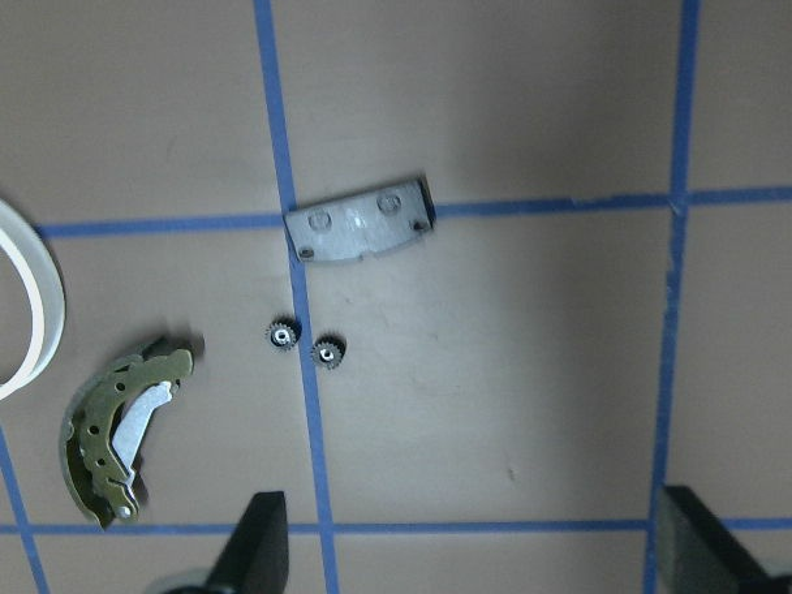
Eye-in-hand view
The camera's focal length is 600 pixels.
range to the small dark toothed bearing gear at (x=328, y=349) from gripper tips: 252 mm.
